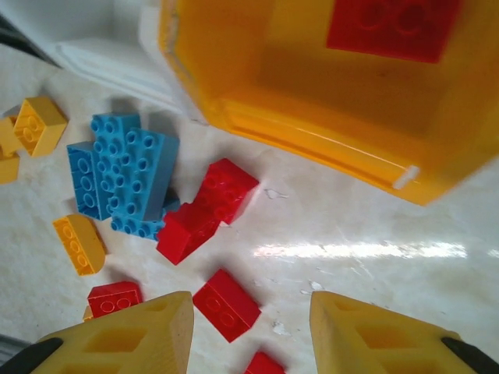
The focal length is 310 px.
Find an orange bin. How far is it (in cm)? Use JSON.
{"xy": [409, 128], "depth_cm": 15.6}
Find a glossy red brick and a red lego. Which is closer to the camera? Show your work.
Glossy red brick: pixel (228, 188), depth ≈ 19.9 cm
Red lego: pixel (222, 300), depth ≈ 23.2 cm
Comparison: 19.9 < 23.2
Closer: glossy red brick
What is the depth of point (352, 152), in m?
0.135
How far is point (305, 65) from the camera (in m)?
0.168
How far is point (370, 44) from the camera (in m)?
0.133
